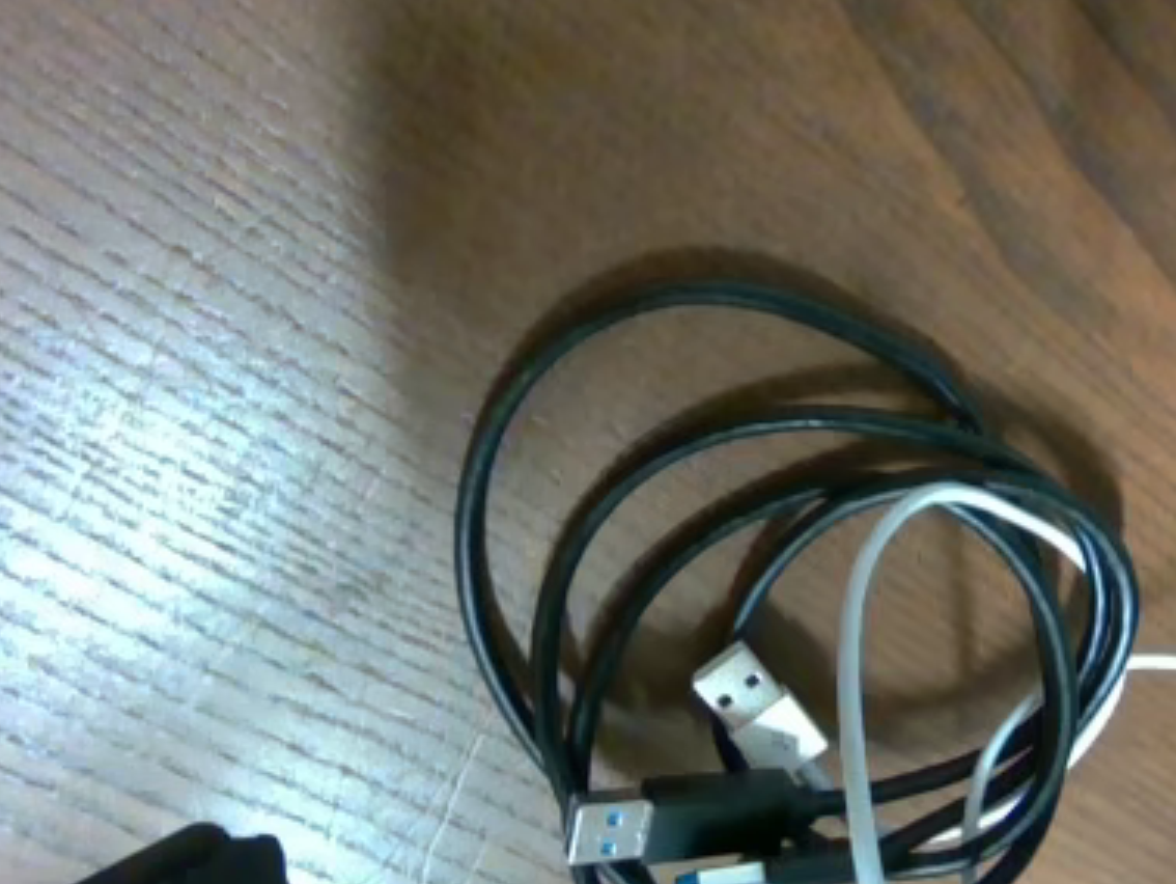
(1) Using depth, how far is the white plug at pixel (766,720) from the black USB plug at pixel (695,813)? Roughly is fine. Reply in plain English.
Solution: 0.02 m or so.
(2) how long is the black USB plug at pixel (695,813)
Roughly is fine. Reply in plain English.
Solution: 0.05 m end to end.
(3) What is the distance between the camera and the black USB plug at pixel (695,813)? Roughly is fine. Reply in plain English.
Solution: It's roughly 0.19 m from the lens.
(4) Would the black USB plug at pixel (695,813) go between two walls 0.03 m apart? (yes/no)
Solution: yes
